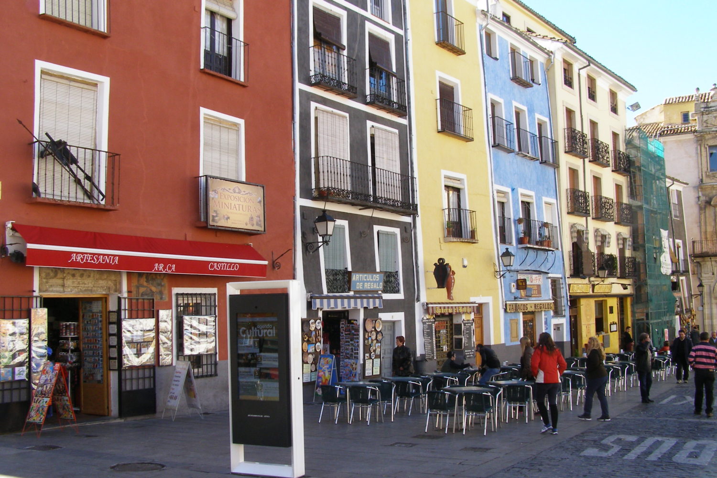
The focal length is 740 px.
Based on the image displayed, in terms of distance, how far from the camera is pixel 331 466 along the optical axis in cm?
970

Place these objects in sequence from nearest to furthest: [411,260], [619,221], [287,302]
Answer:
[287,302], [411,260], [619,221]

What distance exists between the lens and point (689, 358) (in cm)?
1488

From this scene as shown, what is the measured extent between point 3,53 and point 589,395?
12.1m

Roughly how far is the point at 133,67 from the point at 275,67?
4.12 m

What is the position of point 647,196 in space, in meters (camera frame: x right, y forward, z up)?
(14.74, 37.53, 2.15)

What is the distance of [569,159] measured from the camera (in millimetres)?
31719

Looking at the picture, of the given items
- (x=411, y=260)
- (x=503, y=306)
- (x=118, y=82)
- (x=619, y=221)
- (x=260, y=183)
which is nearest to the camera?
(x=118, y=82)

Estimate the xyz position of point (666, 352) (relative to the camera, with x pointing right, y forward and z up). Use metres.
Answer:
(11.18, 26.75, -4.12)

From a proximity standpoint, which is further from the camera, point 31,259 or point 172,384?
point 172,384

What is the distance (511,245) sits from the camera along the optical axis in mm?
27062

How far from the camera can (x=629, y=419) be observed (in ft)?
46.2

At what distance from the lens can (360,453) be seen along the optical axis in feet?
35.0

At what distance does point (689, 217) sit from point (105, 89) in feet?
141

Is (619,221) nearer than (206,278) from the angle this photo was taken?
No

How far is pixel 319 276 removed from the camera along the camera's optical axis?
60.2ft

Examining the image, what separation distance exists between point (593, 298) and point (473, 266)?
1073 cm

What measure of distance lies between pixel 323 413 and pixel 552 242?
55.4 ft

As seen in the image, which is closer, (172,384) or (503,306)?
(172,384)

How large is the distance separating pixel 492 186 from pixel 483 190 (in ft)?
2.29

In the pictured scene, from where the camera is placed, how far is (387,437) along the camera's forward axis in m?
12.2

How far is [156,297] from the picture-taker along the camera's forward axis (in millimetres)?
14586

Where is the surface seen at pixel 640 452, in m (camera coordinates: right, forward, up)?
(4.01, 10.48, -3.04)
